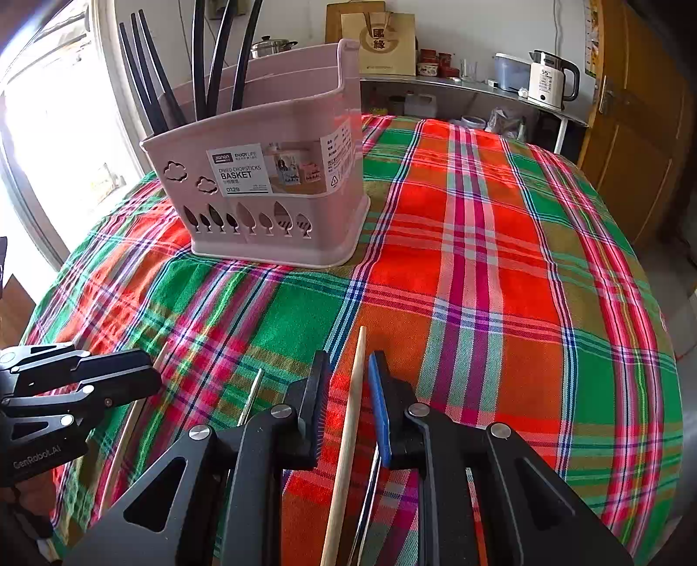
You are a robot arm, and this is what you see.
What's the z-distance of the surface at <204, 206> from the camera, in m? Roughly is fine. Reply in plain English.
The surface at <204, 206> is at a depth of 0.16 metres.
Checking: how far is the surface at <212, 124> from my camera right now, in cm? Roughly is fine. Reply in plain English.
The surface at <212, 124> lies at roughly 11 centimetres from the camera.
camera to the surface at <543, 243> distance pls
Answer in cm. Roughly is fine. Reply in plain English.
The surface at <543, 243> is at a depth of 17 centimetres.
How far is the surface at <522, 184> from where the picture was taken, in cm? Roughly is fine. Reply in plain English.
The distance between the lens and the surface at <522, 184> is 24 centimetres.
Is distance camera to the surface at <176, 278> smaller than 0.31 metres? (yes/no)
Yes.
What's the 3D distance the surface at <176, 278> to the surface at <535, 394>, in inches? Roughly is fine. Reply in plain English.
The direct distance between the surface at <176, 278> and the surface at <535, 394> works out to 10 inches.
